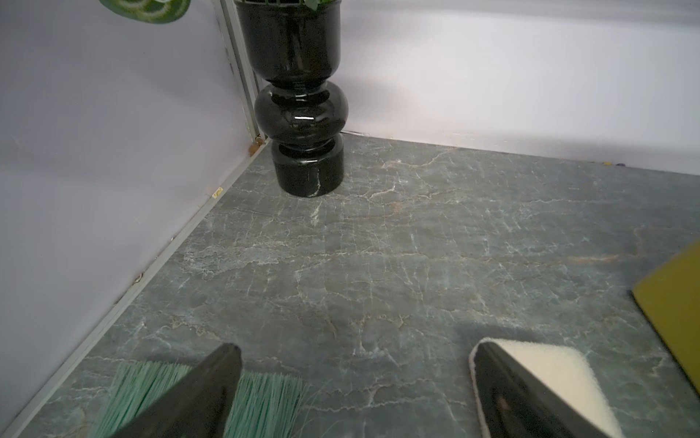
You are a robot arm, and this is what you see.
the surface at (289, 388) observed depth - 17.6 cm
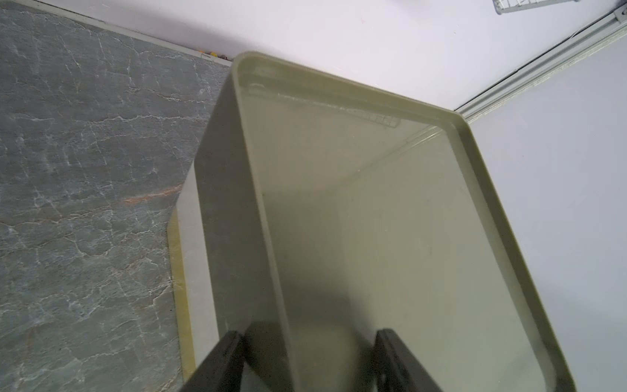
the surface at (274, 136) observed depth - 10.8 cm
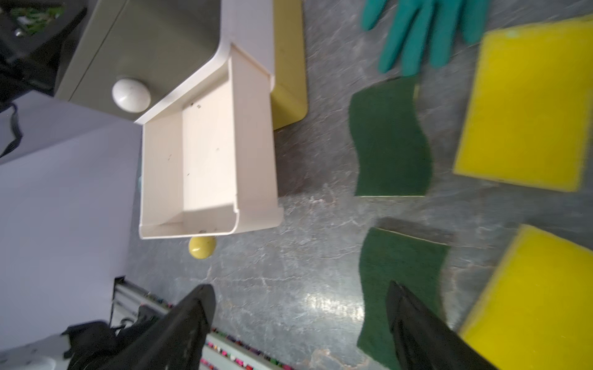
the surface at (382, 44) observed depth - 24.6 cm
